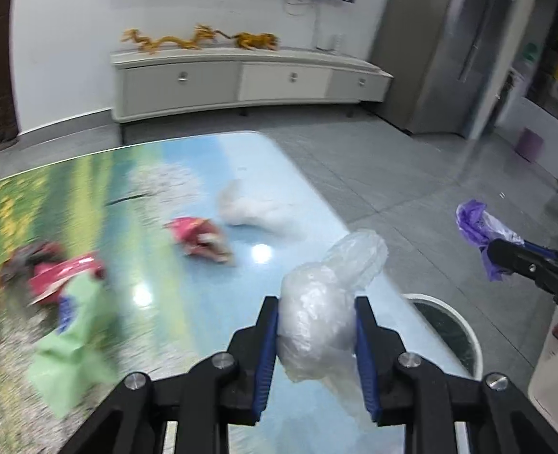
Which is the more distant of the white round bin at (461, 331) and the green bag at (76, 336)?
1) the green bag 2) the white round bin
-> 2
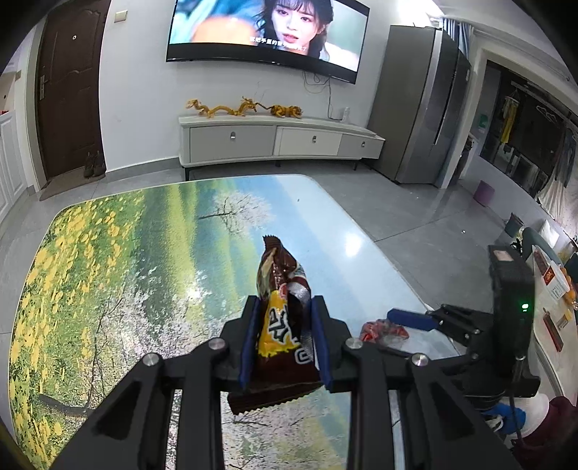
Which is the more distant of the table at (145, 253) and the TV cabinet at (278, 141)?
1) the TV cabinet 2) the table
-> 1
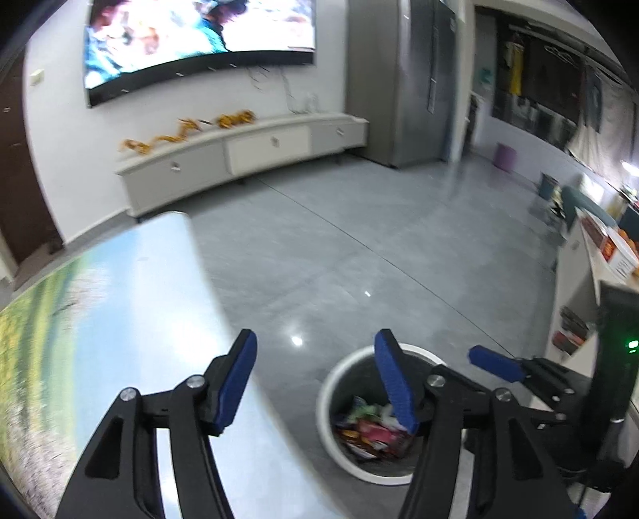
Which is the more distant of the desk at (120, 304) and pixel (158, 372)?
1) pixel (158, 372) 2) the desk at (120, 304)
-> 2
